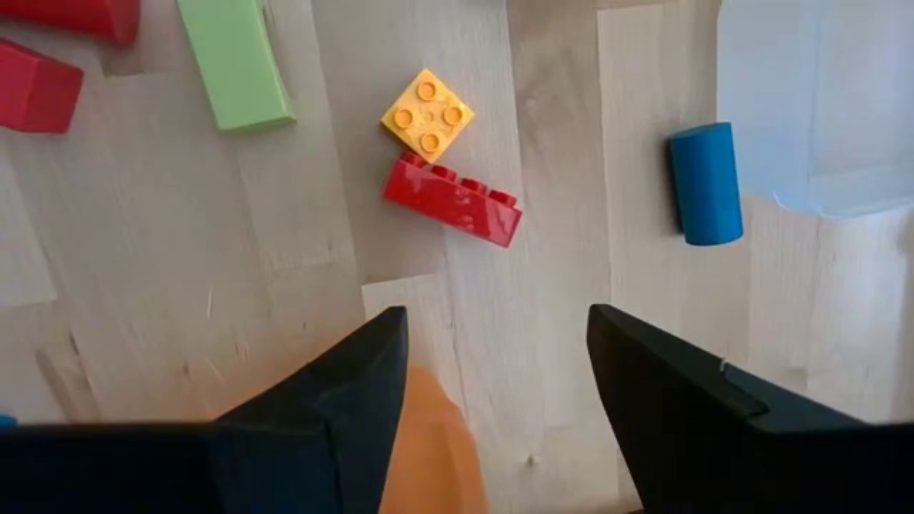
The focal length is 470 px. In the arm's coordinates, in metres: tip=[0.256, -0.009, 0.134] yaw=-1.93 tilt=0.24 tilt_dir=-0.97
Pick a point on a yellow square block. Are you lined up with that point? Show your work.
Yellow square block: at (427, 116)
Spot straight below the gripper: (440, 249)
Offset right in the picture ≈ -0.008 m
Offset up in the picture ≈ 0.066 m
Picture right, in the arm's axes = (cos(yaw), sin(yaw)) = (cos(-1.93), sin(-1.93)) = (-0.352, -0.936)
Picture up, in the arm's axes = (-sin(yaw), cos(yaw)) = (0.936, -0.352)
Move = offset right × picture right + offset up × picture up = -0.008 × (-0.352, -0.936) + 0.066 × (0.936, -0.352) = (0.065, -0.016) m
Goal = tip + move = (0.256, -0.009) + (0.065, -0.016) = (0.321, -0.025) m
Distance to move = √(0.065² + (-0.016)²) = 0.067 m
Lined up (within 0.02 m)? 0.067 ≥ 0.02, so no
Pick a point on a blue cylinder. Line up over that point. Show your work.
Blue cylinder: at (709, 182)
Spot straight below the gripper: (440, 249)
Offset right in the picture ≈ 0.139 m
Offset up in the picture ≈ 0.035 m
Picture right, in the arm's axes = (cos(yaw), sin(yaw)) = (cos(-1.93), sin(-1.93)) = (-0.352, -0.936)
Picture up, in the arm's axes = (-sin(yaw), cos(yaw)) = (0.936, -0.352)
Move = offset right × picture right + offset up × picture up = 0.139 × (-0.352, -0.936) + 0.035 × (0.936, -0.352) = (-0.016, -0.142) m
Goal = tip + move = (0.256, -0.009) + (-0.016, -0.142) = (0.240, -0.151) m
Distance to move = √((-0.016)² + (-0.142)²) = 0.143 m
Already lined up (within 0.02 m)? 0.143 ≥ 0.02, so no
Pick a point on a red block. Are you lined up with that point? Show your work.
Red block: at (450, 200)
Spot straight below the gripper: (440, 249)
Offset right in the picture ≈ 0.002 m
Offset up in the picture ≈ 0.026 m
Picture right, in the arm's axes = (cos(yaw), sin(yaw)) = (cos(-1.93), sin(-1.93)) = (-0.352, -0.936)
Picture up, in the arm's axes = (-sin(yaw), cos(yaw)) = (0.936, -0.352)
Move = offset right × picture right + offset up × picture up = 0.002 × (-0.352, -0.936) + 0.026 × (0.936, -0.352) = (0.024, -0.011) m
Goal = tip + move = (0.256, -0.009) + (0.024, -0.011) = (0.280, -0.020) m
Distance to move = √(0.024² + (-0.011)²) = 0.026 m
Lined up (within 0.02 m)? 0.026 ≥ 0.02, so no
